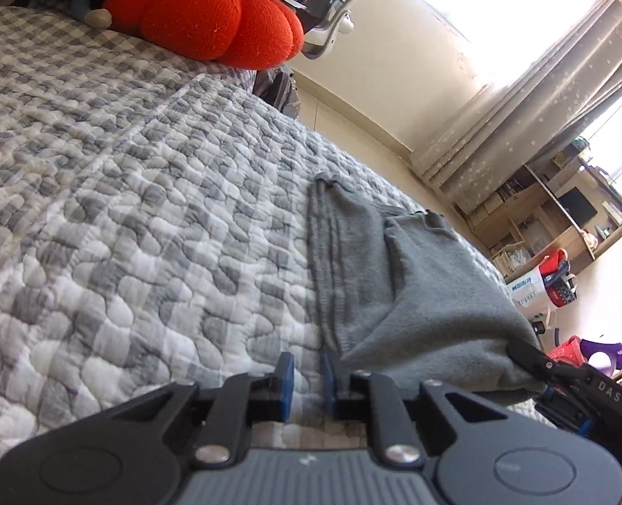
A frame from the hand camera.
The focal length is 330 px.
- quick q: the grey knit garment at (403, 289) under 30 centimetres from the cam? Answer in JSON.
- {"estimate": true}
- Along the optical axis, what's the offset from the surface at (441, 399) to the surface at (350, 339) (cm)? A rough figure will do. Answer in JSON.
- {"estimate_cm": 10}
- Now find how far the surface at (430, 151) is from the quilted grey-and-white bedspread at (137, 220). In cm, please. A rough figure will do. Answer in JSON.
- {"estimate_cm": 223}
